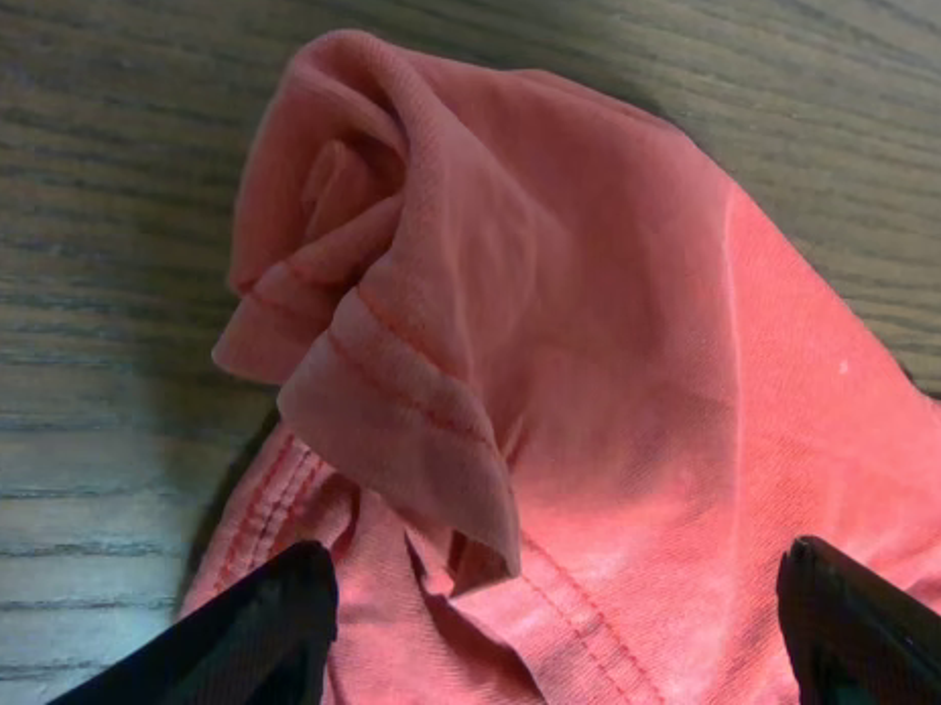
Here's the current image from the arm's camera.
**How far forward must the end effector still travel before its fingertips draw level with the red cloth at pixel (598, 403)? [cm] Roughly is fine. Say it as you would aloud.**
Three centimetres

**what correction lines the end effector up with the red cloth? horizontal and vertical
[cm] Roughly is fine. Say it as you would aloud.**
Right: one centimetre; up: one centimetre

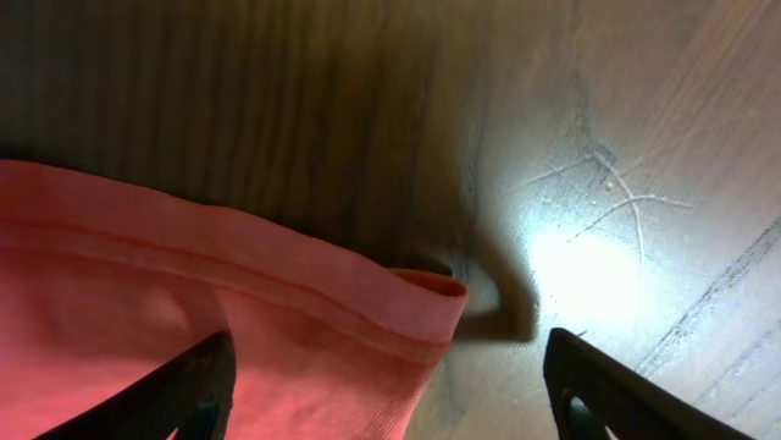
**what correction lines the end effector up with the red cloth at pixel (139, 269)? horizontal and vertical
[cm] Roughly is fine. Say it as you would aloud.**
Left: six centimetres; up: two centimetres

